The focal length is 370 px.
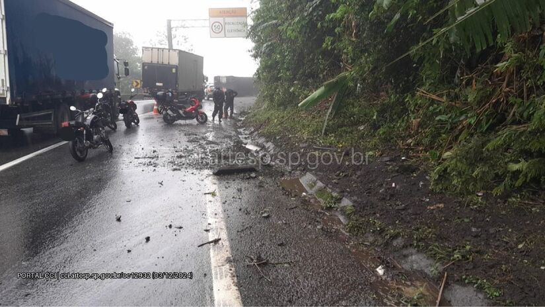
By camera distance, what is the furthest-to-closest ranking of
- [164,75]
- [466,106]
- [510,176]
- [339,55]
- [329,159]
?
[164,75] > [339,55] > [329,159] > [466,106] > [510,176]

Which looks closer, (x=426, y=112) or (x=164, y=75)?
(x=426, y=112)

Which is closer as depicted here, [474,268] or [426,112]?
[474,268]

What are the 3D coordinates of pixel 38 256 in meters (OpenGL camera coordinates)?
(-2.31, -1.02, -3.64)

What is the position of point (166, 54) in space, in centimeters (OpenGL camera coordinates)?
(-678, 630, -2347)

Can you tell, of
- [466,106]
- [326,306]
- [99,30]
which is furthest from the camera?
[99,30]

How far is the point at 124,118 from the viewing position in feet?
43.6

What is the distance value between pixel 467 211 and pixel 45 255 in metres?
4.37

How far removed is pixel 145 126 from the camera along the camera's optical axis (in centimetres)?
1400

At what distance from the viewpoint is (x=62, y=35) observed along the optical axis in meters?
10.4

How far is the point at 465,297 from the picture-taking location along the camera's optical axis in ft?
9.38

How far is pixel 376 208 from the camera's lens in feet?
15.0

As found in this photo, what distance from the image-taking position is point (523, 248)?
3.20 metres

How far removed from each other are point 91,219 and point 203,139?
6.47m

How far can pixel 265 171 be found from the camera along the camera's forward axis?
7133 millimetres

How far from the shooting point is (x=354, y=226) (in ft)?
14.1

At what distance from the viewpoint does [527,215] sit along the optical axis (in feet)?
11.8

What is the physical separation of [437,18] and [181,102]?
14.7m

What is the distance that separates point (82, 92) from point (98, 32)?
2612 millimetres

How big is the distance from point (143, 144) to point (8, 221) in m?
5.66

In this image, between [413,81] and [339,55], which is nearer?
[413,81]

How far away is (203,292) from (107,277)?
36.3 inches

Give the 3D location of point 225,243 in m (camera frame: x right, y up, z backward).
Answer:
(-0.51, -0.97, -3.98)
